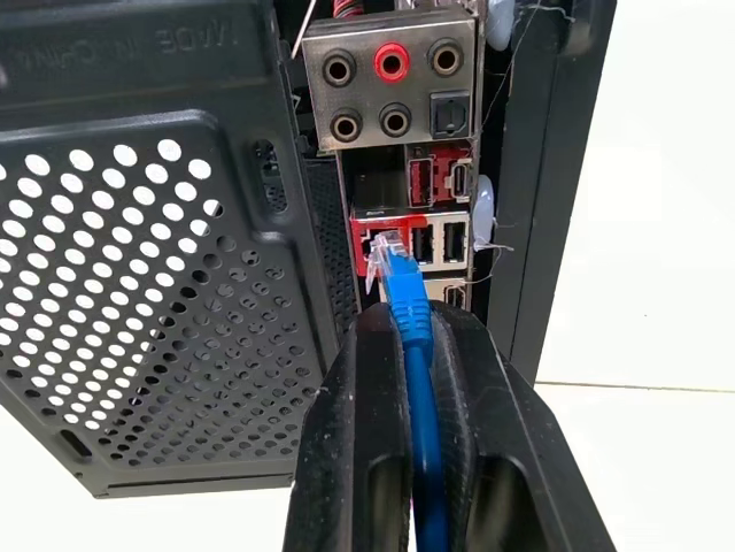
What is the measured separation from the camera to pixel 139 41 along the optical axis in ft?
0.303

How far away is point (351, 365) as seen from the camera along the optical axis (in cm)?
7.1

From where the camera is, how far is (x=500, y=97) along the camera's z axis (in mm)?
104

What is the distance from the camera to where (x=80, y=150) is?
10.5cm

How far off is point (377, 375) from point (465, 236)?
72 mm

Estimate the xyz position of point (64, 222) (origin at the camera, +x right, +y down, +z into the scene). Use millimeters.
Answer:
(-77, -14, 117)

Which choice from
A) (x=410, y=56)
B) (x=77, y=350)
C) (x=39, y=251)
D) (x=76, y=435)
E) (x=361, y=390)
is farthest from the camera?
(x=76, y=435)

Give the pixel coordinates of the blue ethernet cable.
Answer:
[408, 304]

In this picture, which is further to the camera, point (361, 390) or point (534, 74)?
point (534, 74)

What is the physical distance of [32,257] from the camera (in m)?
0.122

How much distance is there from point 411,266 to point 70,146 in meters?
0.084

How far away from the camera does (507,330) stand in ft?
0.484

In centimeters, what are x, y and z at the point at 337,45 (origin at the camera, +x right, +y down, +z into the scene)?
(-0.5, -4.9, 9.6)

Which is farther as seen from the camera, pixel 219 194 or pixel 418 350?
pixel 219 194

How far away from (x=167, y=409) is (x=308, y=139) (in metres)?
0.115

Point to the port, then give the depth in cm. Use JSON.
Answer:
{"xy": [370, 244], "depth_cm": 12.7}

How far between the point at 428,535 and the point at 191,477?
163 mm

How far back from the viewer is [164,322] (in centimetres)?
14.0

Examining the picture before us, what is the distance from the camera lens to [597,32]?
9.4 cm
